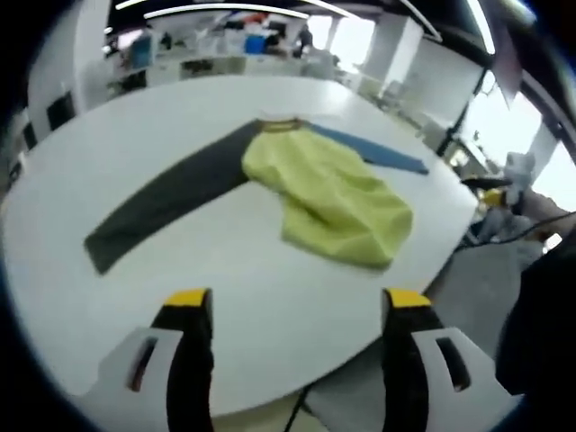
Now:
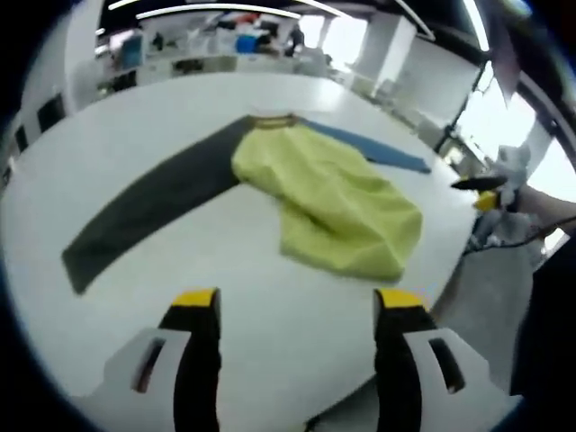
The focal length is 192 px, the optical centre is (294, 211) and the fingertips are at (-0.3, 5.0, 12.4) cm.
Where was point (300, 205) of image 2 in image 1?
[300, 200]
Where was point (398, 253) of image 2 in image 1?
[386, 244]
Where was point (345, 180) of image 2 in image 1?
[343, 180]
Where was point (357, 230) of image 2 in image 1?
[350, 223]
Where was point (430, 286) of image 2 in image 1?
[420, 277]
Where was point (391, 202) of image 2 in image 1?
[383, 200]
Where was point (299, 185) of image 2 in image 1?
[300, 184]
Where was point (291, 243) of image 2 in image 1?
[291, 233]
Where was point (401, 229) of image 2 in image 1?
[392, 224]
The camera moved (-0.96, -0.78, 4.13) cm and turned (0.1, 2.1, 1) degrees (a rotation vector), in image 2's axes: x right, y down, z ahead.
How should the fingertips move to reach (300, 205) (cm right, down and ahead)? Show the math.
Match in image 1: (300, 200)
Lens distortion: small
With the camera's turn undone = (300, 200) rotated by (-0.1, -2.1, -1) degrees = (293, 200)
Shift in x = 293 - 300 = -7 px, too small to triangulate
Estimated depth ~ 25.7 cm
Right of the camera = (x - centre x) * depth / focal length = (300 - 294) * 25.7 / 192 = 0.8 cm
Down from the camera = (y - centre y) * depth / focal length = (205 - 211) * 25.7 / 192 = -0.8 cm
Offset = (right, down, depth) - fingertips = (0.8, -0.8, 25.7) - (-0.3, 5.0, 12.4) = (1.1, -5.8, 13.3) cm
Between the fingers? no
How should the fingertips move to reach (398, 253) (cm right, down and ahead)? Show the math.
Match in image 1: (386, 244)
Lens distortion: too large to triangulate
Estimated depth ~ 25.3 cm
Right of the camera ~ 15.5 cm
Down from the camera ~ 6.3 cm
Offset = (right, down, depth) - fingertips = (15.5, 6.3, 25.3) - (-0.3, 5.0, 12.4) = (15.8, 1.3, 12.9) cm
Between the fingers? no
